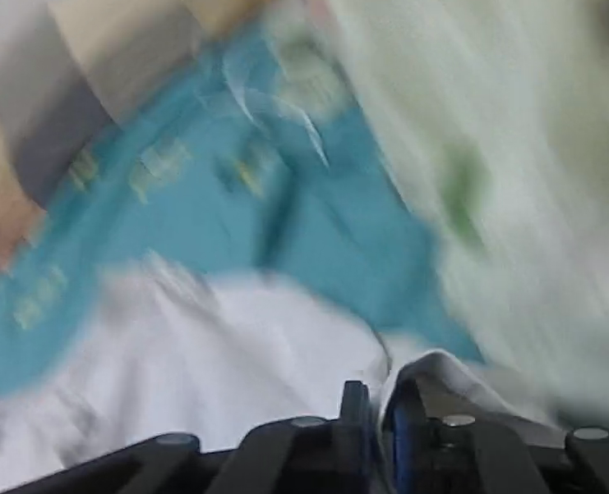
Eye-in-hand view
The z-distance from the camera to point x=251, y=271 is 373 mm.
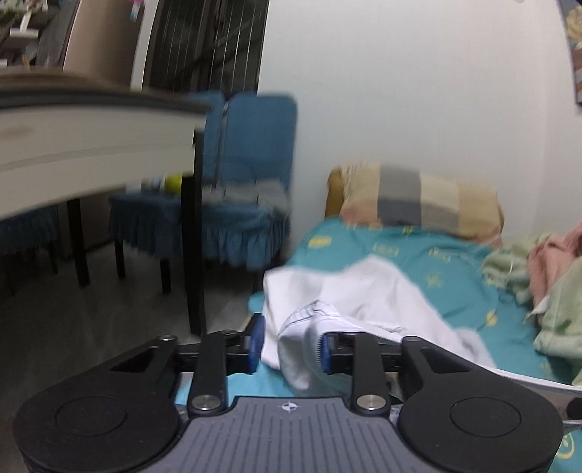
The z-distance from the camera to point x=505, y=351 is 352 mm.
